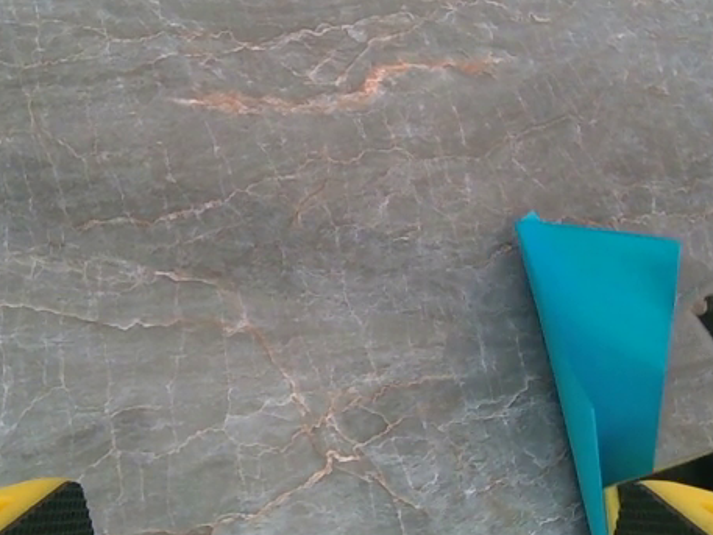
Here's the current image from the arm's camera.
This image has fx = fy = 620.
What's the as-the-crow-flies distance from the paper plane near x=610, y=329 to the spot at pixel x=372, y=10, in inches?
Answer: That's roughly 8.0in.
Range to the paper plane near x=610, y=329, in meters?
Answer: 0.304m or so.
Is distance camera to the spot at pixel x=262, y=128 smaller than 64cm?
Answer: Yes.
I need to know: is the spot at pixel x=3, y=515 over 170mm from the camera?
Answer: No.
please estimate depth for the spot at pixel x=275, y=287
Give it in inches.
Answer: Looks like 10.4in.
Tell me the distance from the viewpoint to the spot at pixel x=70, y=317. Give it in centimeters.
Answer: I'd estimate 23.0cm.
